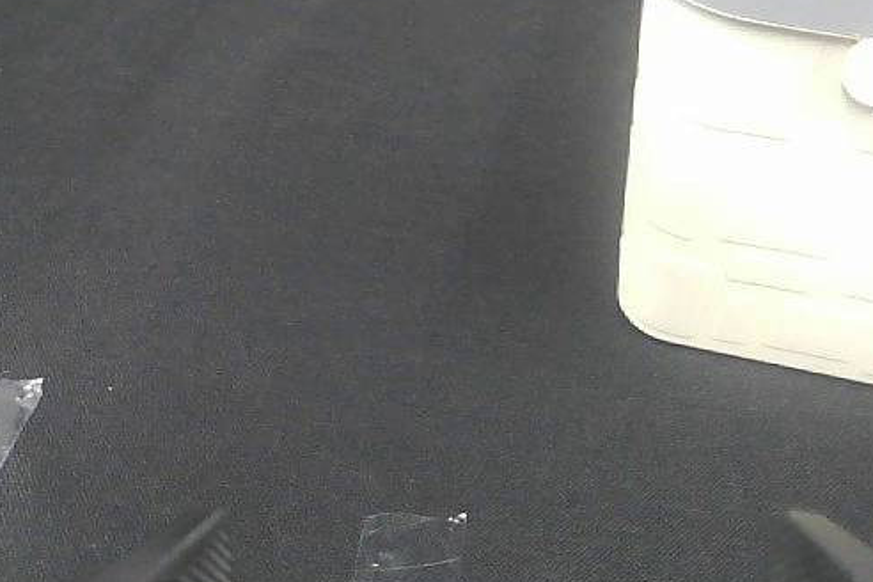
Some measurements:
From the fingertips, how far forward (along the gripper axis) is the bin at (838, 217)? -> 24.9 cm
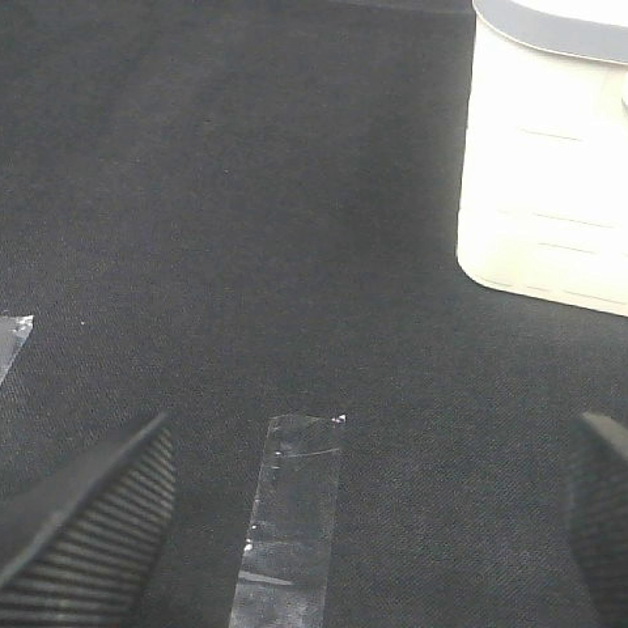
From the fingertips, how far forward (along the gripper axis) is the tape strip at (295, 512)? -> 18.4 cm
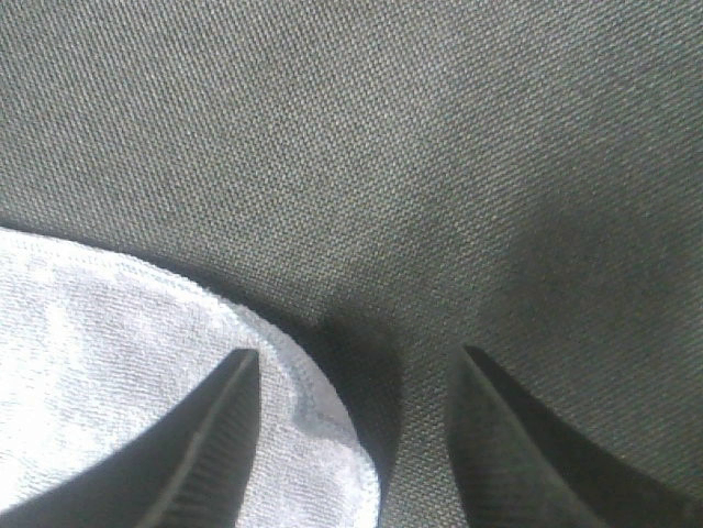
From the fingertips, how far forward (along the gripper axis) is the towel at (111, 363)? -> 4.7 cm
